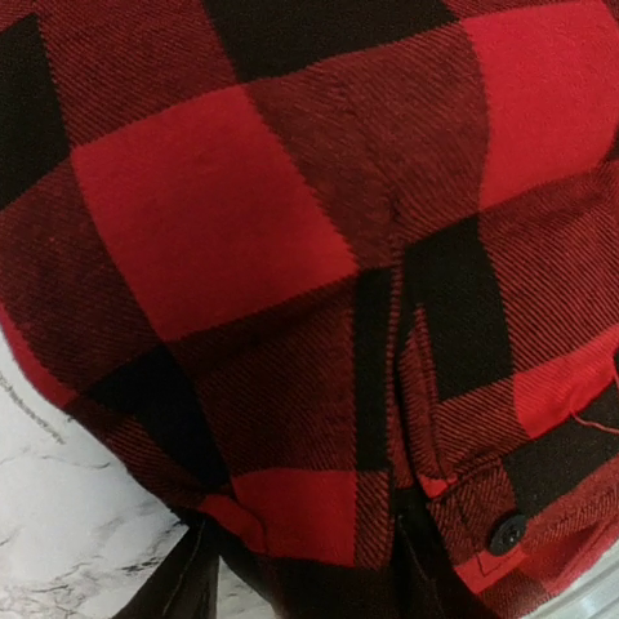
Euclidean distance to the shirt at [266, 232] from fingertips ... 2.8 inches
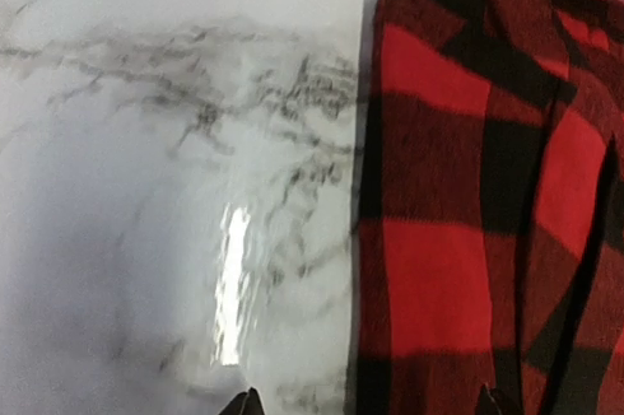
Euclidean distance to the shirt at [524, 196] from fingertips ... 3.1 inches
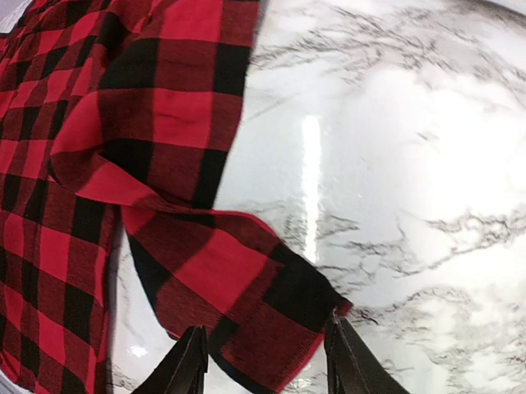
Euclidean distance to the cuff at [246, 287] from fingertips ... 1.8 inches
